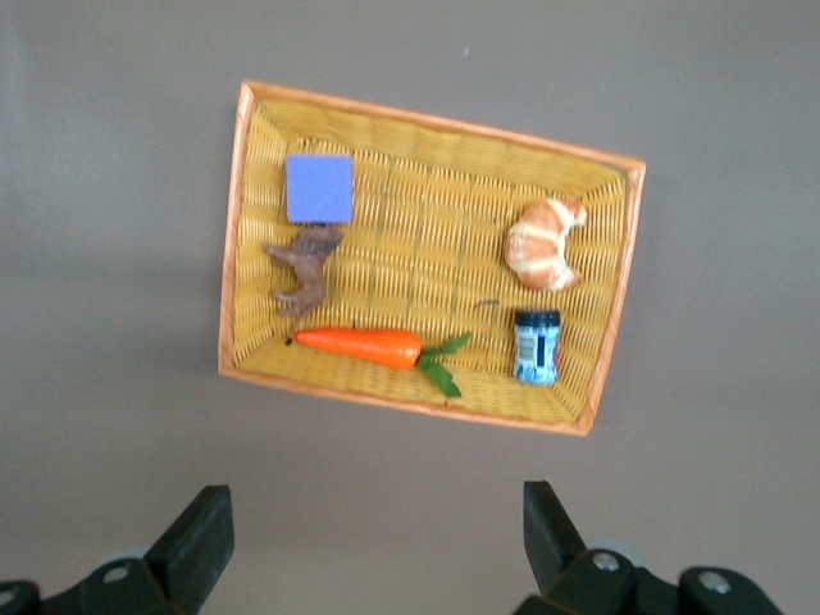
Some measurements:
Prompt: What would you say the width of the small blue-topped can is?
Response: 4.1 cm

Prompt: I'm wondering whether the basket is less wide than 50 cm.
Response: yes

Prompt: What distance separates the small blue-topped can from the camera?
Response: 51.8 cm

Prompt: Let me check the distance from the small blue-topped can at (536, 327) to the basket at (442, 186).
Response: 17.9 cm

